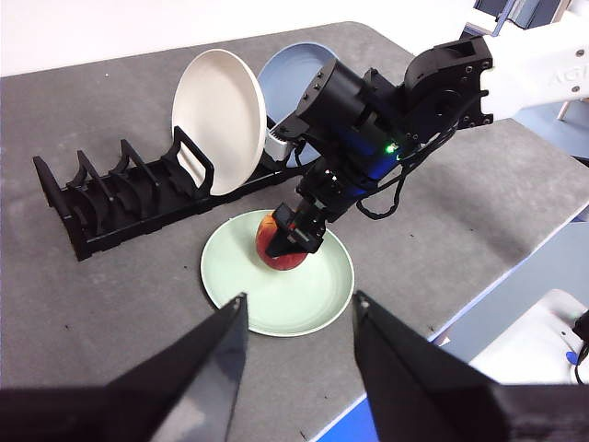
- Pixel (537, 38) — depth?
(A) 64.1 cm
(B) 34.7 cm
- B
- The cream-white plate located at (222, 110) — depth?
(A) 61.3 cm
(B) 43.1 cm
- A
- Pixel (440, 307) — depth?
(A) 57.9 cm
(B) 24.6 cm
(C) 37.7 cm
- A
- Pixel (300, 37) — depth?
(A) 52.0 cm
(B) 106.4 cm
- B
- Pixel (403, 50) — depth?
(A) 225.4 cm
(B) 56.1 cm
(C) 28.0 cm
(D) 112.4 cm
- D
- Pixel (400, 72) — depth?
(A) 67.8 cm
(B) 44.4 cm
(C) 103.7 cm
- C
